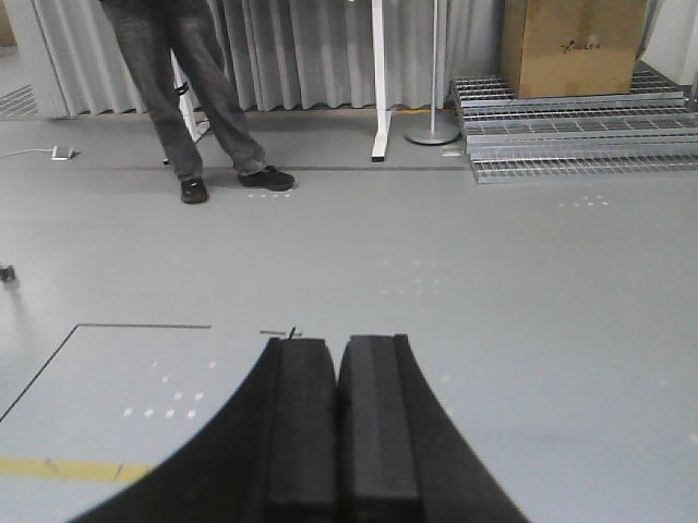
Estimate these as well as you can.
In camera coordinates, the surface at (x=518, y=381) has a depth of 1.28 m.
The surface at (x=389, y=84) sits 3.00 m from the camera.
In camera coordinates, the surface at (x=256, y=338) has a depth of 1.47 m.
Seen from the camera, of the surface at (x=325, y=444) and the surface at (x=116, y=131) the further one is the surface at (x=116, y=131).
